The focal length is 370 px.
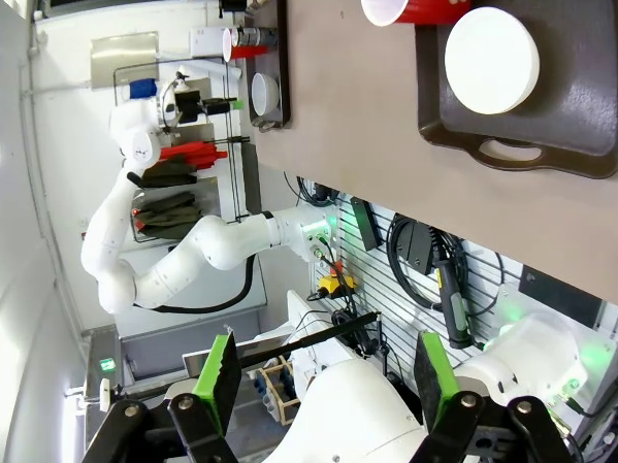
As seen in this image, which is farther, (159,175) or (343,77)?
(159,175)

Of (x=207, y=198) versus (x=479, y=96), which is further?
(x=207, y=198)

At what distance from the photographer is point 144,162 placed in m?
0.874

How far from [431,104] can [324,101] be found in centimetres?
33.1

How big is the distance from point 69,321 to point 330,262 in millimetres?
4099

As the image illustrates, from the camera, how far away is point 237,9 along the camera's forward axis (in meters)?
3.581

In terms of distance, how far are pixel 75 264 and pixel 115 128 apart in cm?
397.8

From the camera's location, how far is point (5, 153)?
9.334 ft

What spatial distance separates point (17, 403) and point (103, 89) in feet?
11.182

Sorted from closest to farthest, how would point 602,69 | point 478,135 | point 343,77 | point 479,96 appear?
point 602,69 → point 479,96 → point 478,135 → point 343,77

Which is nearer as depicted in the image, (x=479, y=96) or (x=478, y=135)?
(x=479, y=96)

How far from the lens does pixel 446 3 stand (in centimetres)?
35.8

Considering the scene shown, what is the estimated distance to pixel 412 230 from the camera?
789mm

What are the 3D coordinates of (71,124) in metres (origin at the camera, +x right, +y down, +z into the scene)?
(-2.771, -1.267, 3.637)

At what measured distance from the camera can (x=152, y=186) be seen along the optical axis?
3.762 m

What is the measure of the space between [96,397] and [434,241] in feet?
11.952

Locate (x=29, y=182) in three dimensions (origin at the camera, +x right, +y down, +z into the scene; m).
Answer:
(-3.192, -0.587, 3.405)

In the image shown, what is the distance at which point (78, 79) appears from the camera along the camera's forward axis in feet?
11.652

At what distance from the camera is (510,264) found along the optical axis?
22.42 inches

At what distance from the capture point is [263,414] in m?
3.269

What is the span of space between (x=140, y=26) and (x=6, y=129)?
6.362 feet

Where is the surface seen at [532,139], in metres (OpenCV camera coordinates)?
(0.242, -0.101, 0.347)

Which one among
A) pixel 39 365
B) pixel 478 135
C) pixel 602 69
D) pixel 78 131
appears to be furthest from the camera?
pixel 78 131
